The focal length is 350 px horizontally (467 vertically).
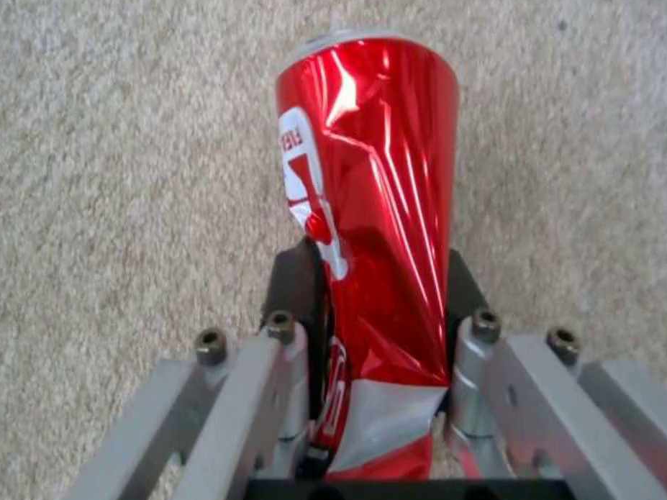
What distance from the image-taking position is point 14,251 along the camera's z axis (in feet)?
0.524

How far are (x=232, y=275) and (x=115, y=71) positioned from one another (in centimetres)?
9.6

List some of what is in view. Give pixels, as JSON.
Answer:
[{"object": "crushed red soda can", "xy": [376, 208]}]

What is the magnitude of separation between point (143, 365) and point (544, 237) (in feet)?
0.530

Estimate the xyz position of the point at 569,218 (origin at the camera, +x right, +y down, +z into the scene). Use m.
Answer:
(0.087, -0.009, 0.129)

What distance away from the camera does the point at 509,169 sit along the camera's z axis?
13.5 cm

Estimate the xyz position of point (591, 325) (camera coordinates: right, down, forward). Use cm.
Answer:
(9.0, 2.0, 12.3)

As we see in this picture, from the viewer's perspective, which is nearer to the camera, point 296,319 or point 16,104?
point 296,319

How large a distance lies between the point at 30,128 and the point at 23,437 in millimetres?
107

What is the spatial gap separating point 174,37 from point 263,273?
3.74 inches

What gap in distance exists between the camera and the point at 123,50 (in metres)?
0.165

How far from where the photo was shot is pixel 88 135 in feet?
0.534

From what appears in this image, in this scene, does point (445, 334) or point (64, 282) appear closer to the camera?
point (445, 334)

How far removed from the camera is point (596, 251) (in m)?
0.126

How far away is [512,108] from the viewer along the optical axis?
0.137 metres

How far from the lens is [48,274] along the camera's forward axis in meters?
0.156

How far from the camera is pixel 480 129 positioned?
0.138 meters
